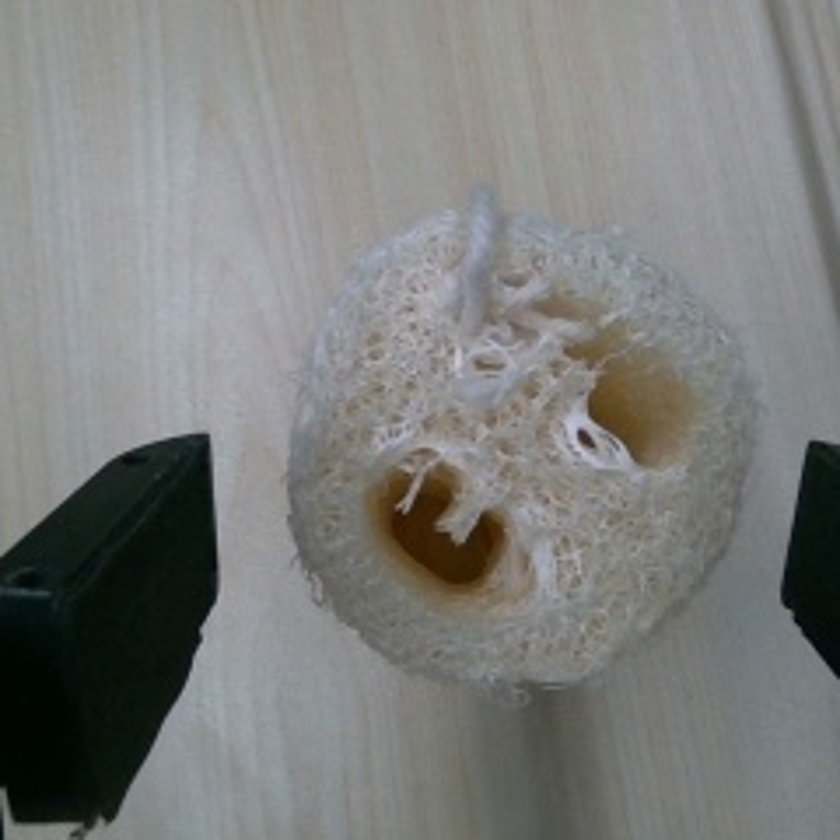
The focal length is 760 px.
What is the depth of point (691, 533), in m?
0.098
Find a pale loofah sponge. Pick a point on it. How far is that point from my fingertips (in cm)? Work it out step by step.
Where the fingertips would meet: pixel (485, 463), depth ≈ 11.2 cm
Pale loofah sponge: pixel (516, 463), depth ≈ 9.7 cm
Forward = object depth − fingertip depth = 9.7 − 11.2 = -1.5 cm
Right of the fingertips ≈ 0.3 cm
Down from the fingertips ≈ -0.1 cm
Distance = √(forward² + right² + down²) = √((-1.5)² + 0.3² + (-0.1)²) = 1.5 cm
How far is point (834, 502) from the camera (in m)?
0.087
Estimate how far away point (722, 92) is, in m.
0.181
